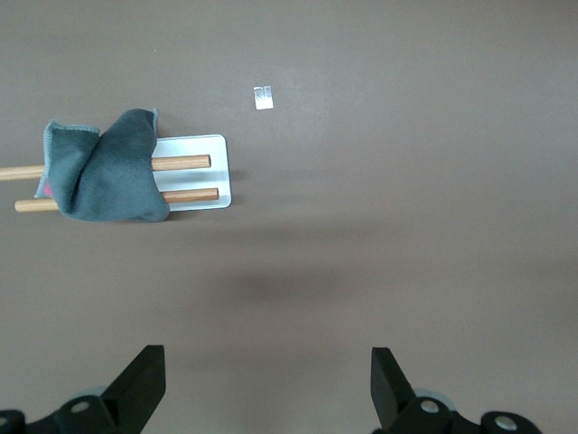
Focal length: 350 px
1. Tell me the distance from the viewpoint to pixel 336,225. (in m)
About 0.536 m.
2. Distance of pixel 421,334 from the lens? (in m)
About 0.575 m.
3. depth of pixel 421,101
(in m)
About 0.508 m.
